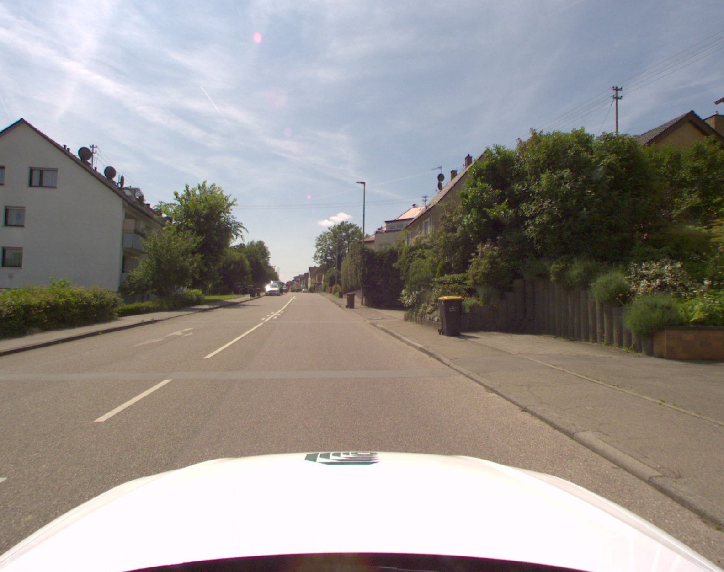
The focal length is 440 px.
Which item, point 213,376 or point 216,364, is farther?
point 216,364

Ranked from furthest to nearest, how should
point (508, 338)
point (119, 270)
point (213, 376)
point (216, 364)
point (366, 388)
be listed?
point (119, 270)
point (508, 338)
point (216, 364)
point (213, 376)
point (366, 388)

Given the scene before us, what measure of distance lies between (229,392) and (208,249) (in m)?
28.8

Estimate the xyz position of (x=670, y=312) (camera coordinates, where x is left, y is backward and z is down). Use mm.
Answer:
(-6128, -9266, 509)

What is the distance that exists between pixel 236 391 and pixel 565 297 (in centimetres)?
947

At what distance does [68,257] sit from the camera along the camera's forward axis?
91.2ft

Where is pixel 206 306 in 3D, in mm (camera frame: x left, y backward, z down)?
(9913, -27466, 1280)

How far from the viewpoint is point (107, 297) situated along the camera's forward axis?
16188 mm

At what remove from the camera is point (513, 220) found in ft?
47.0

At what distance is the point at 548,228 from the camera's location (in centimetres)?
1270

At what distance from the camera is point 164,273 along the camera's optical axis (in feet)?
83.2

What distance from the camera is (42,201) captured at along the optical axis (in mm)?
27654

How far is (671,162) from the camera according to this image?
1730cm

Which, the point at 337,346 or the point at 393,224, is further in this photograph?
the point at 393,224

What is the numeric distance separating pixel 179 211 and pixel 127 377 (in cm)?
3013

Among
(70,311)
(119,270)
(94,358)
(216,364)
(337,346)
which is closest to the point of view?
(216,364)

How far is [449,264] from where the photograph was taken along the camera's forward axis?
17.0 metres

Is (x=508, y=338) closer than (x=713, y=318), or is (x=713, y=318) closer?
(x=713, y=318)

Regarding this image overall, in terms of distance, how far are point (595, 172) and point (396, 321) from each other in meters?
8.32

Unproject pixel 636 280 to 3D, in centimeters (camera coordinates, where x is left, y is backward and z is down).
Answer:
(-632, -1070, -14)

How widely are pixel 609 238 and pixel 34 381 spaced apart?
13.5 meters

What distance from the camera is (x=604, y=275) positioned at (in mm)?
10741

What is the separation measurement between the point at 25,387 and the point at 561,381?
815 centimetres
